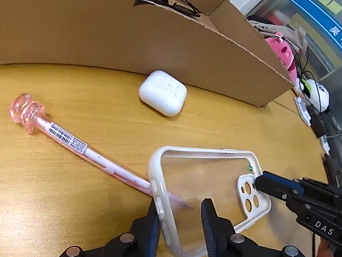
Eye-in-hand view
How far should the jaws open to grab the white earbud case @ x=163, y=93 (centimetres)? 4.3 centimetres
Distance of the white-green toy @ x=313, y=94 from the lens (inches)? 21.2 inches
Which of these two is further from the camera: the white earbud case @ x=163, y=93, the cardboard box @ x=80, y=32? the white earbud case
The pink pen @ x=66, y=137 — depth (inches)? 4.0 inches
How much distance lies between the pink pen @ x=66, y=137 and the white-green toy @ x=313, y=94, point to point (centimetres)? 77.3 centimetres
